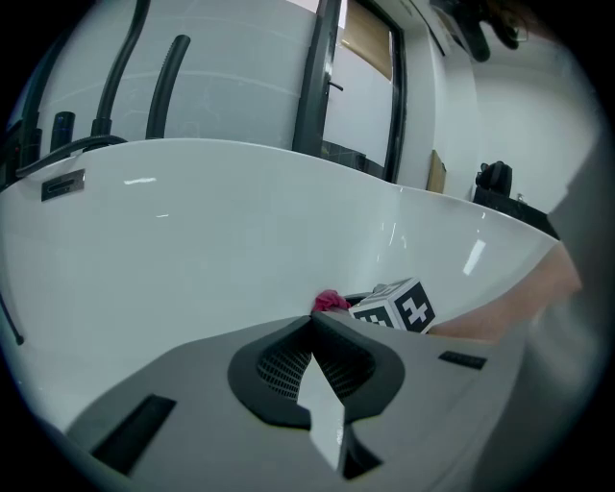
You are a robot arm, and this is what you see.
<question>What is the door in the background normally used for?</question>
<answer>It is used to enter or leave a room and to close it off.</answer>
<question>What's the camera depth reading for the spot at pixel 181,253? A rough figure will do.</question>
<answer>149 mm</answer>
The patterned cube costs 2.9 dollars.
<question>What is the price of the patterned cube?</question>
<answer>The patterned cube costs 2.9 dollars.</answer>
<question>What is the depth value of the point at 332,301? A rough figure will do.</question>
<answer>272 mm</answer>
<question>what depth is the spot at pixel 254,148 at
A rough figure will do.</question>
<answer>169 mm</answer>
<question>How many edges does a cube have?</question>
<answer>A cube has twelve edges.</answer>
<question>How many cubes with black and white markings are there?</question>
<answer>One</answer>
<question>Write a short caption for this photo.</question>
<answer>Gripper near a patterned cube</answer>
